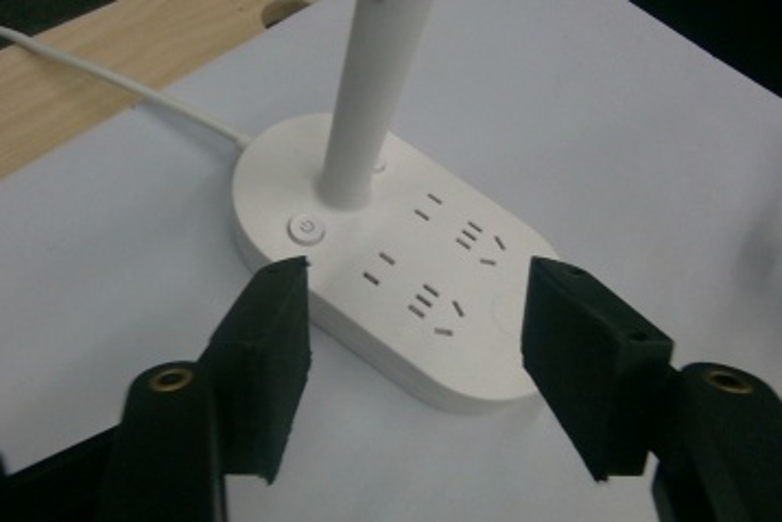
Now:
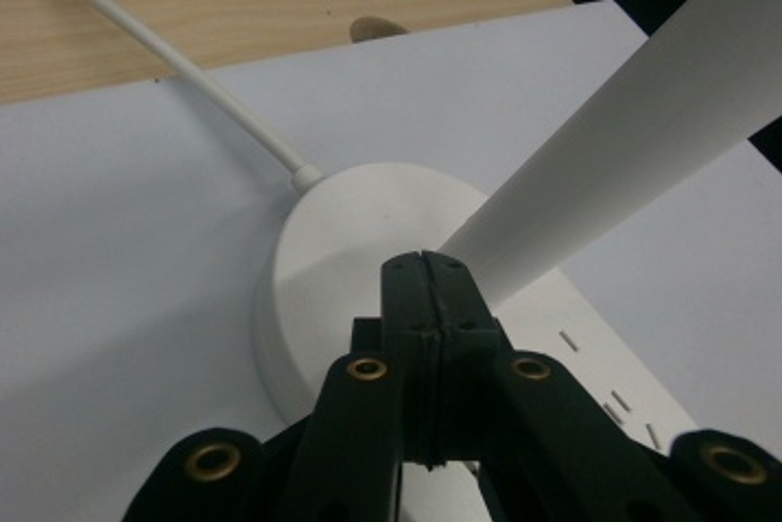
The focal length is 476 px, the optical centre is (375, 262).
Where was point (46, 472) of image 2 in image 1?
[145, 339]
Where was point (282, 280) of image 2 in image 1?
[239, 206]
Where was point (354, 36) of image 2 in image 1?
[266, 21]
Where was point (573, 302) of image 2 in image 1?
[438, 174]
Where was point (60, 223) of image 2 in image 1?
[106, 213]
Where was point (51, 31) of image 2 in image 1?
[53, 93]
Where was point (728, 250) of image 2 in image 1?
[604, 104]
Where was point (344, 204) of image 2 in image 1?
[267, 152]
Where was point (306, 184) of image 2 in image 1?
[243, 147]
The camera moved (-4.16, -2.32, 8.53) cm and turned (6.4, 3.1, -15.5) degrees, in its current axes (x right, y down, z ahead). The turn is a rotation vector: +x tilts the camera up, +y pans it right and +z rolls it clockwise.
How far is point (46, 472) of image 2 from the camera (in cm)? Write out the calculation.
Same point in image 1: (145, 339)
Lens distortion: small
Corrected for the turn = (145, 339) rotated by (-6.4, -3.1, 15.5) degrees = (88, 326)
Parallax in y = 326 - 472 = -146 px
Pixels from centre = 326 - 262 = 64 px
Depth = (focal length * move down - pixels from centre * move ahead) / parallax = (476 * (-2.32) - 64 * 8.53) / (-146) = (-1104.32 - 545.92) / (-146) = -1650.24 / (-146) = 11.3 cm
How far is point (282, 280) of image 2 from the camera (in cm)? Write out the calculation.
Same point in image 1: (239, 206)
Lens distortion: small
Corrected for the turn = (239, 206) rotated by (-6.4, -3.1, 15.5) degrees = (226, 220)
Parallax in y = 220 - 280 = -60 px
Pixels from centre = 220 - 262 = -42 px
Depth = (focal length * move down - pixels from centre * move ahead) / parallax = (476 * (-2.32) - (-42) * 8.53) / (-60) = (-1104.32 - (-358.26)) / (-60) = -746.06 / (-60) = 12.4 cm
